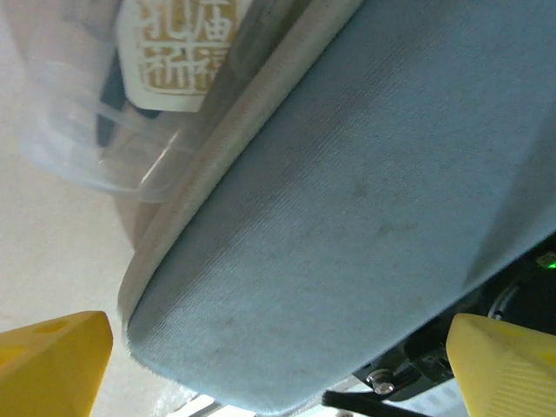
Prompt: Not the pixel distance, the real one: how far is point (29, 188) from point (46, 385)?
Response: 0.063 m

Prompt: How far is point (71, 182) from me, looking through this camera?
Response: 0.106 m

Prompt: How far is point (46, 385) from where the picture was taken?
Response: 0.070 m

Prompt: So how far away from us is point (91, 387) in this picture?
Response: 0.086 m

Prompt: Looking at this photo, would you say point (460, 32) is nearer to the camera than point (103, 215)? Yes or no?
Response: Yes

